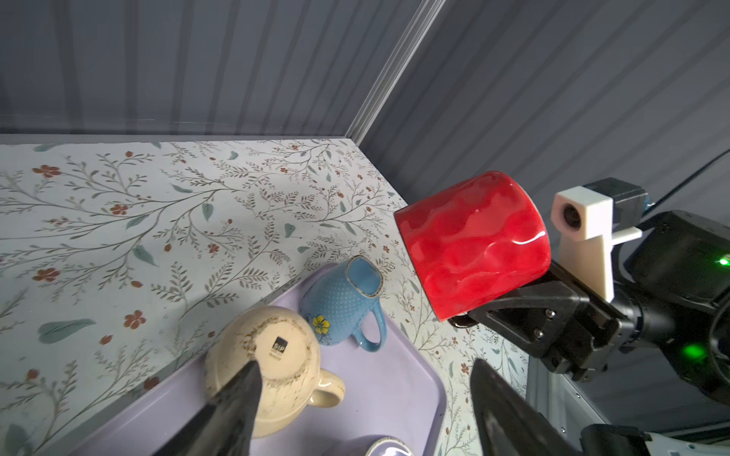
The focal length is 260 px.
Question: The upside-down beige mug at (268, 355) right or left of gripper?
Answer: Left.

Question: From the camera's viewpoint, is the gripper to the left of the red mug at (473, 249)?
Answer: Yes.

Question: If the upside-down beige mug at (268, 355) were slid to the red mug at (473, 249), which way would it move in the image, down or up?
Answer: Up.

